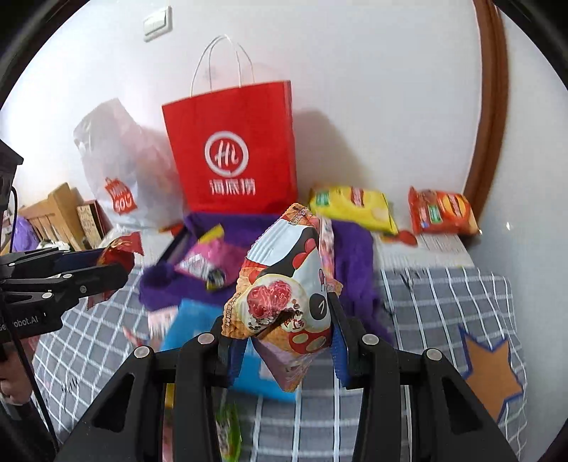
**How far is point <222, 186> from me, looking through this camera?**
About 39.2 centimeters from the camera.

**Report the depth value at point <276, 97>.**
That's 26.9 centimeters.

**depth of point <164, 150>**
Close to 41.7 centimeters.

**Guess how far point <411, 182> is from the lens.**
It's about 46.3 centimeters away.

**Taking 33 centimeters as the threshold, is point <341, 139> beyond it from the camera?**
Yes

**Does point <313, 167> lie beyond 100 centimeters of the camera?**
No

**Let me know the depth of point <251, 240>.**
Its depth is about 39.8 centimeters.

